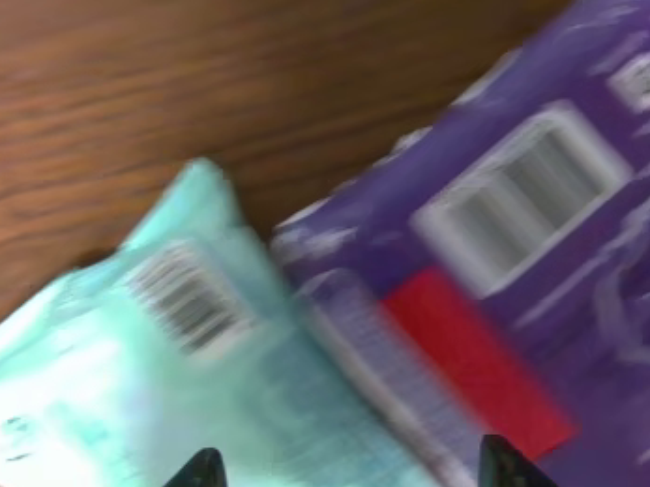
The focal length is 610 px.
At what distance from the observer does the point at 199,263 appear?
13.4cm

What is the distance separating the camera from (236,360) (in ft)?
0.425

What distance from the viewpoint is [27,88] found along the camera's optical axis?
0.524 ft

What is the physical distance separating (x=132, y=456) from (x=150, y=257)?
1.67 inches

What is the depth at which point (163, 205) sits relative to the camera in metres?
0.145

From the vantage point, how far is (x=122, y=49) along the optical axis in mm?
162

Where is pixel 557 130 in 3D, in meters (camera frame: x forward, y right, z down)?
(0.112, 0.043, -0.021)

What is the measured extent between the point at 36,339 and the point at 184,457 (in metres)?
0.041

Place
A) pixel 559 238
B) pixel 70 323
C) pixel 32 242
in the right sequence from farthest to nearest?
pixel 32 242 → pixel 70 323 → pixel 559 238

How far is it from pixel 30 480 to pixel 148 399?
0.032 m

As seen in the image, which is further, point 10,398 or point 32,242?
point 32,242

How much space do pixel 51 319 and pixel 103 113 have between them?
0.187 ft

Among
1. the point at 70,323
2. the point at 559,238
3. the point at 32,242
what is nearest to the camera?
the point at 559,238

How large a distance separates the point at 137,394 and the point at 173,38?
9.3 cm

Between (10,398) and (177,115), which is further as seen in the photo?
(177,115)

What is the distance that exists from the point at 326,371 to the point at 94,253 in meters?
0.069

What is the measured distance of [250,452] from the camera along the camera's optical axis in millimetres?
126

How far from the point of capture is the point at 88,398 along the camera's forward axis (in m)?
0.128

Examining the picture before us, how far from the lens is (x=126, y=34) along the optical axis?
162 millimetres

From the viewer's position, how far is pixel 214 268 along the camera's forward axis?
0.134 meters

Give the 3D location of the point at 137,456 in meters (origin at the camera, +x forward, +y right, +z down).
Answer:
(0.127, -0.039, 0.045)

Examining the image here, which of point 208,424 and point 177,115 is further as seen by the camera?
point 177,115

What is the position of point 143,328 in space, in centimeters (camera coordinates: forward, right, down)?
(13.0, -3.9, 1.8)
